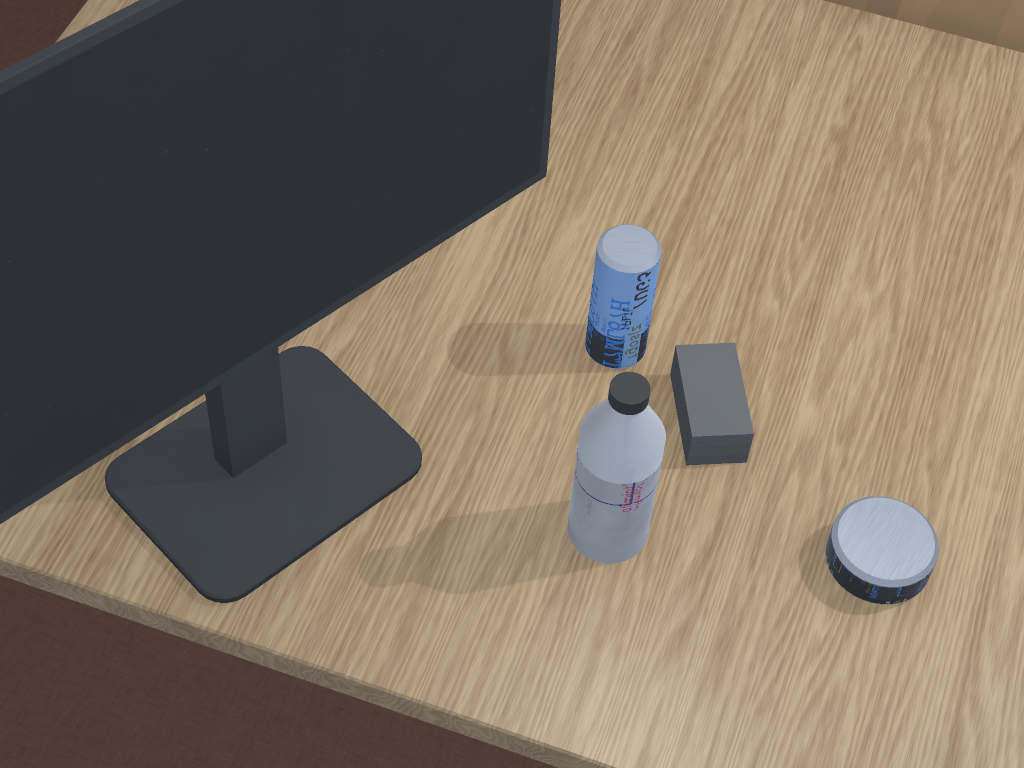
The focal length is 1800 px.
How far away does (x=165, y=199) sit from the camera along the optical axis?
116.2cm

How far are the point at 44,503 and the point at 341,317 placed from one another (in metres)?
0.304

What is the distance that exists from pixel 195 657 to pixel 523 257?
89.8 centimetres

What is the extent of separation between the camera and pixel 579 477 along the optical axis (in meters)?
1.376

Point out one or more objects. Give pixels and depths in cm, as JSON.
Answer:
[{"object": "bottle", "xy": [616, 472], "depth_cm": 133.7}, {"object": "can", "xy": [622, 295], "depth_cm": 147.6}]

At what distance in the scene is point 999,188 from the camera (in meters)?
1.712

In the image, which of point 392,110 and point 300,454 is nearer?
point 392,110

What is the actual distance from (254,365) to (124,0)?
0.611m

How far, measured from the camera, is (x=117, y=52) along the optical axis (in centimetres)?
104.8

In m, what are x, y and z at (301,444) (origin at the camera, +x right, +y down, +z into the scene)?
(-0.173, 0.050, 1.483)

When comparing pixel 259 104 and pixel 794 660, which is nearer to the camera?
pixel 259 104

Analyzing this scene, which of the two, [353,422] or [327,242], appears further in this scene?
[353,422]

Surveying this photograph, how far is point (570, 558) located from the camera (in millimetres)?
1439

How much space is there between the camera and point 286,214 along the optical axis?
1.265m

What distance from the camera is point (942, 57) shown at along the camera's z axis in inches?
71.68

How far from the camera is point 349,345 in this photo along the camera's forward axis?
156.1 centimetres

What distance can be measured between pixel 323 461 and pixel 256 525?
8.0 cm

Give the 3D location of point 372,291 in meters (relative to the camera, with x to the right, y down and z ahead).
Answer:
(-0.124, -0.082, 1.599)
